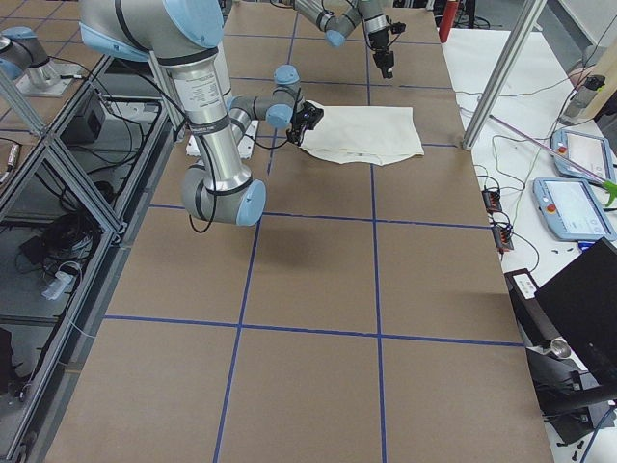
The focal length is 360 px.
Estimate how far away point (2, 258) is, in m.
1.975
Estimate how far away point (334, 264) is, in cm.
113.7
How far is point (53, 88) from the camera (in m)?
1.692
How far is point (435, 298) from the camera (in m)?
1.077
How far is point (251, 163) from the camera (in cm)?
139.6
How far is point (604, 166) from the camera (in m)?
1.503
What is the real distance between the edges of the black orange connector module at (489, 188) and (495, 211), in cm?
9.3
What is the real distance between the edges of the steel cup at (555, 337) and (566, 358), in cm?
6.7
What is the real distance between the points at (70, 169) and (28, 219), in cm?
70.1
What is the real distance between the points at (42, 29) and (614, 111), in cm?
315.4
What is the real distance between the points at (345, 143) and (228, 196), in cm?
75.5
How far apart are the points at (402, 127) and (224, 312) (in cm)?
102.6
